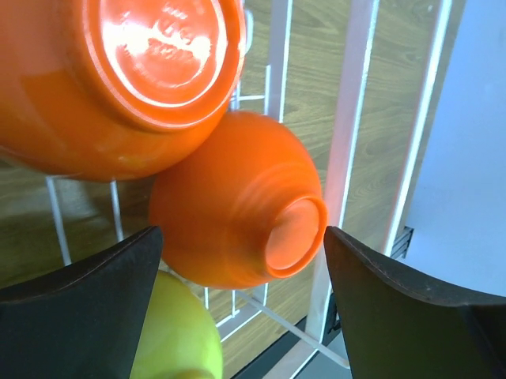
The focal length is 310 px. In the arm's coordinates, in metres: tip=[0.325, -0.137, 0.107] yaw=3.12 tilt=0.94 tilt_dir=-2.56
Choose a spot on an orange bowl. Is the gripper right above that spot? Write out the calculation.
Orange bowl: pixel (238, 209)
Going straight down, the gripper lands at: (241, 232)
Offset right in the picture ≈ -0.002 m
Offset up in the picture ≈ 0.013 m
Picture right, in the arm's axes = (cos(yaw), sin(yaw)) = (cos(3.12), sin(3.12)) = (-1.000, 0.022)
Picture up, in the arm's axes = (-sin(yaw), cos(yaw)) = (-0.022, -1.000)
Move = offset right × picture right + offset up × picture up = -0.002 × (-1.000, 0.022) + 0.013 × (-0.022, -1.000) = (0.002, -0.013) m
New position = tip + move = (0.325, -0.137) + (0.002, -0.013) = (0.327, -0.150) m
Distance to move = √(0.002² + (-0.013)²) = 0.013 m
Lined up (within 0.02 m)? 0.013 < 0.02, so yes
